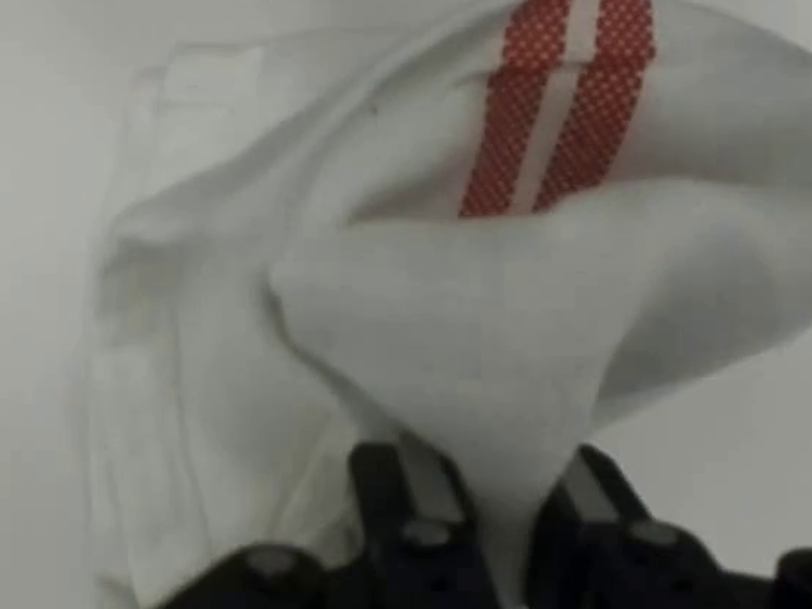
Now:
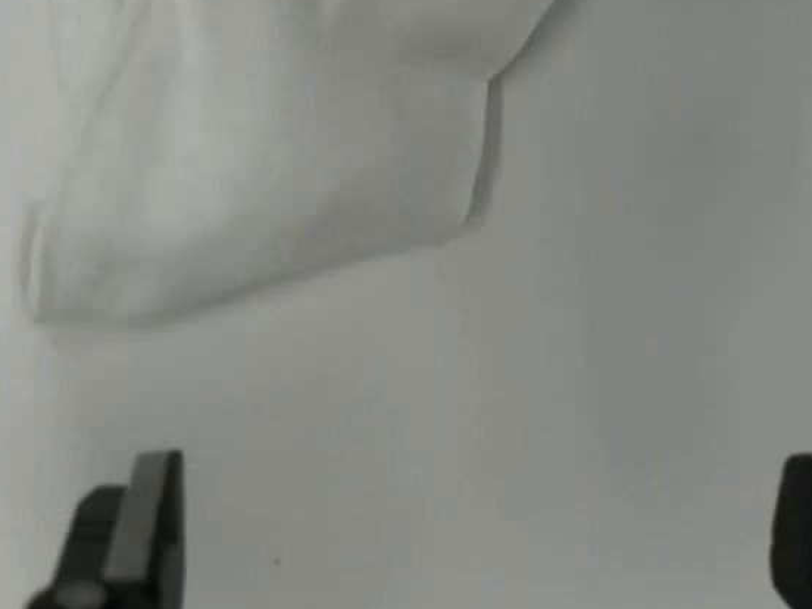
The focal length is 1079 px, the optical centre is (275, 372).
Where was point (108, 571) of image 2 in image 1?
on the gripper
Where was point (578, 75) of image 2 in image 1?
hidden
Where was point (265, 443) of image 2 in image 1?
out of view
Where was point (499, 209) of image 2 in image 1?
out of view
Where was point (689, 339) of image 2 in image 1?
out of view
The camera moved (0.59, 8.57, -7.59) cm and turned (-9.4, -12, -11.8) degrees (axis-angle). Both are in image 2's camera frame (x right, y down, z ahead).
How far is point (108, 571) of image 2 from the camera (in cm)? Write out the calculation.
Match in image 1: it moves with the camera, so can't triangulate
Depth by eye ≈ 12.3 cm
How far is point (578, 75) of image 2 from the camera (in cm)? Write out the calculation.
Match in image 1: hidden, so can't triangulate
Depth by eye ≈ 34.9 cm
